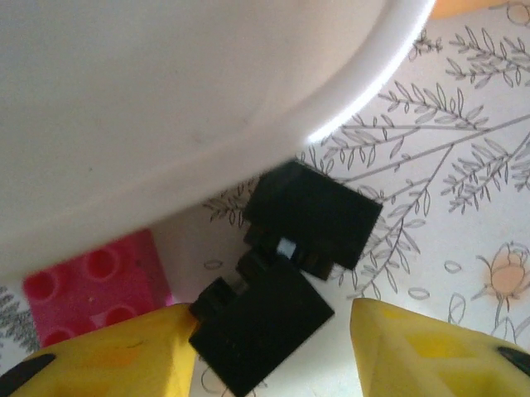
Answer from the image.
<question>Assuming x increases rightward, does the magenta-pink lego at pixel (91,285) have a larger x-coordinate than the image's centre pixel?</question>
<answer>No.</answer>
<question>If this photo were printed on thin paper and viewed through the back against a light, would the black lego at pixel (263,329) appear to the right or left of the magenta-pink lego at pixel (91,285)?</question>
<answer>Left.</answer>
